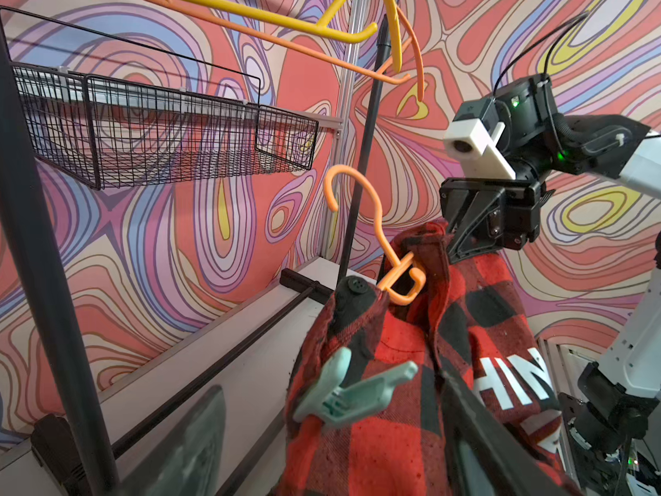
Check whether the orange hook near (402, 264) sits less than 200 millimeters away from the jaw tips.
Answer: Yes
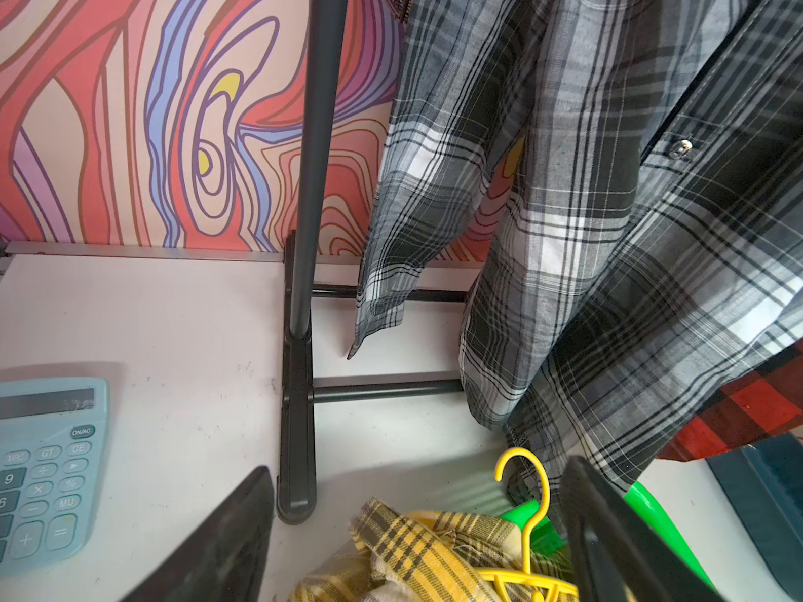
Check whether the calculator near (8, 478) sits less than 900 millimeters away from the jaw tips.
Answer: Yes
